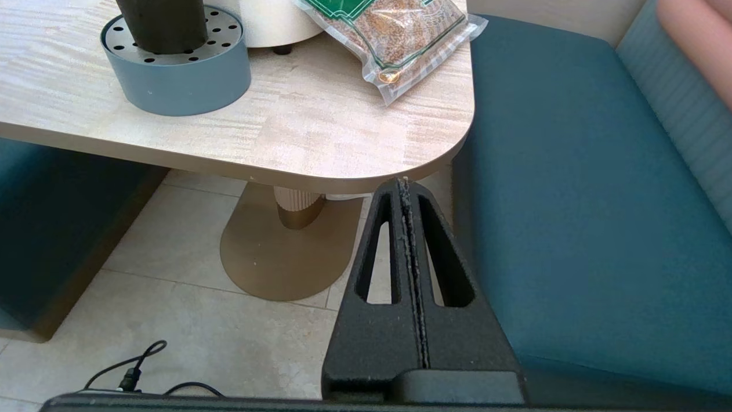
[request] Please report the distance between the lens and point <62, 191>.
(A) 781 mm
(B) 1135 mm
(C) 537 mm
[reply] A
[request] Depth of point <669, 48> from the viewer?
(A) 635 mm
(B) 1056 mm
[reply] B
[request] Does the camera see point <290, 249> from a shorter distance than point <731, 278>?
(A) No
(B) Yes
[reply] A
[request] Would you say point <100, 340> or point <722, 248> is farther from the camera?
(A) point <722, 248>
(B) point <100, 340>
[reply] B
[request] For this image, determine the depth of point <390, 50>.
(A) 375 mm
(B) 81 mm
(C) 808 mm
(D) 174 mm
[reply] A
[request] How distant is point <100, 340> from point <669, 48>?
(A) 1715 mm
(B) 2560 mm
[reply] A
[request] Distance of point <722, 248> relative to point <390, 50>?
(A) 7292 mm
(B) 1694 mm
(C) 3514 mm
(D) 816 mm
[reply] D
